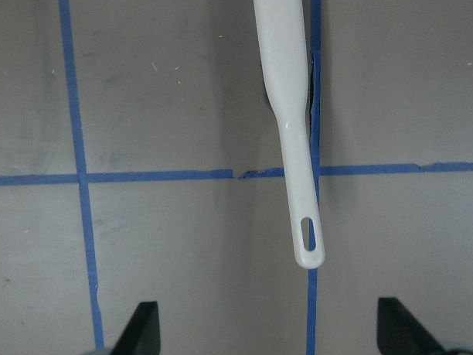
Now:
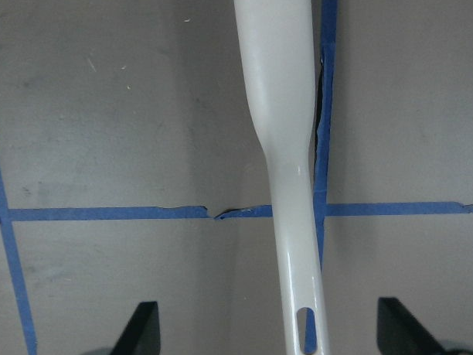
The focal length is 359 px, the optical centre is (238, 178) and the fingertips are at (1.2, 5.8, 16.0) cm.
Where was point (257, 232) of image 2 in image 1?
[270, 189]
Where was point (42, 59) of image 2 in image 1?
[120, 63]
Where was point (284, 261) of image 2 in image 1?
[290, 186]
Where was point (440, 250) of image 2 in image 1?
[405, 201]
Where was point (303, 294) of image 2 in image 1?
[305, 208]
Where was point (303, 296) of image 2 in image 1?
[305, 210]
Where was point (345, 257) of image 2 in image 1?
[335, 207]
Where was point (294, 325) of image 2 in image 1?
[299, 231]
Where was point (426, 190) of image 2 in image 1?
[391, 155]
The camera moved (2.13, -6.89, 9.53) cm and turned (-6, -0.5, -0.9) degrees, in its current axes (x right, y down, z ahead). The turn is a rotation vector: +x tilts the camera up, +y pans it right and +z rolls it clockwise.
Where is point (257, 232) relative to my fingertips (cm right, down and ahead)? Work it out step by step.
Same point in image 1: (270, 189)
Lens distortion: small
Without the rotation = (270, 189) rotated by (6, 0.5, 0.9) degrees = (273, 152)
Shift in y = 152 - 232 = -80 px
Pixels from centre = 152 - 178 = -26 px
Depth = (focal length * move down - pixels from centre * move ahead) / shift = (359 * (-6.89) - (-26) * 9.53) / (-80) = (-2473.51 - (-247.78)) / (-80) = -2225.73 / (-80) = 27.8 cm
Right of the camera = (x - centre x) * depth / focal length = (257 - 238) * 27.8 / 359 = 1.5 cm
Down from the camera = (y - centre y) * depth / focal length = (232 - 178) * 27.8 / 359 = 4.2 cm
Offset = (right, down, depth) - fingertips = (1.5, 4.2, 27.8) - (1.2, 5.8, 16.0) = (0.3, -1.6, 11.8) cm
Between the fingers? no
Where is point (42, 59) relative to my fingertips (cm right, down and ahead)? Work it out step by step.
Same point in image 1: (120, 63)
Lens distortion: small
Without the rotation = (120, 63) rotated by (6, 0.5, 0.9) degrees = (121, 18)
Shift in x = 121 - 42 = 79 px
Pixels from centre = 121 - 238 = -117 px
Depth = (focal length * move right - pixels from centre * move ahead) / shift = (359 * 2.13 - (-117) * 9.53) / 79 = (764.67 - (-1115.01)) / 79 = 1879.68 / 79 = 23.8 cm
Right of the camera = (x - centre x) * depth / focal length = (42 - 238) * 23.8 / 359 = -13.0 cm
Down from the camera = (y - centre y) * depth / focal length = (59 - 178) * 23.8 / 359 = -7.9 cm
Offset = (right, down, depth) - fingertips = (-13.0, -7.9, 23.8) - (1.2, 5.8, 16.0) = (-14.2, -13.7, 7.8) cm
Between the fingers? no
